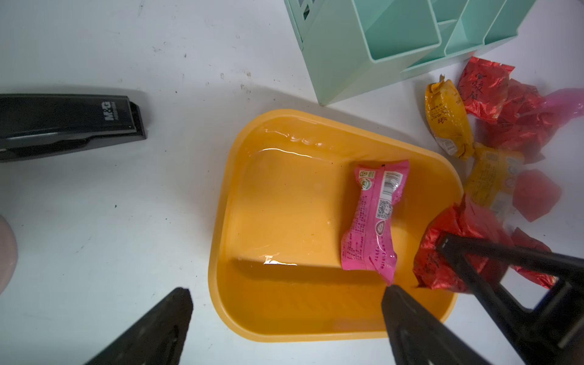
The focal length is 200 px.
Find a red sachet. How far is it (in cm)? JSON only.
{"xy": [483, 84], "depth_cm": 29.1}
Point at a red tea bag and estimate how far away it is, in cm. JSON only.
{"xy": [467, 219], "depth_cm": 16.1}
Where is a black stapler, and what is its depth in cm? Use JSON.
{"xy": [47, 124], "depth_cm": 13.6}
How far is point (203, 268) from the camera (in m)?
0.19
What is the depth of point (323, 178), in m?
0.23
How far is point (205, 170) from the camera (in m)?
0.20
